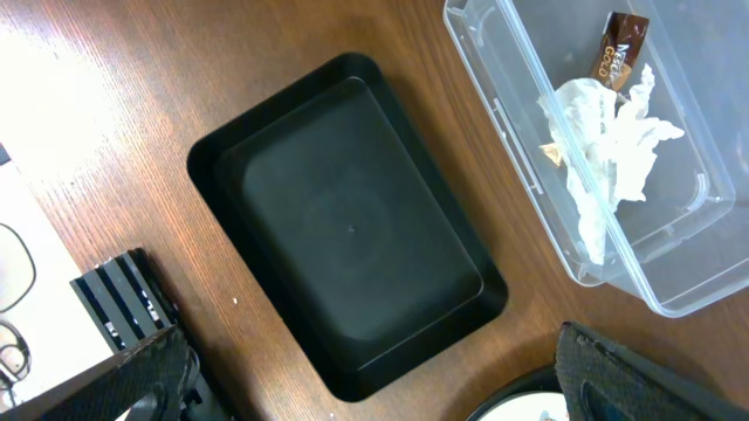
The gripper needs to line up with the paper at 617,139; what side-to-side move does that take? I need it in cm. A rough figure will do. Answer in JSON. Count right as positive.
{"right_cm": 22}
gripper pushed 20 cm where it points... still short of the shallow black tray at 318,181? Answer in JSON.
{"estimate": true}
Does the TCP fall short of the paper at 617,139 after 20 cm along its heading? Answer in JSON.
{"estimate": true}
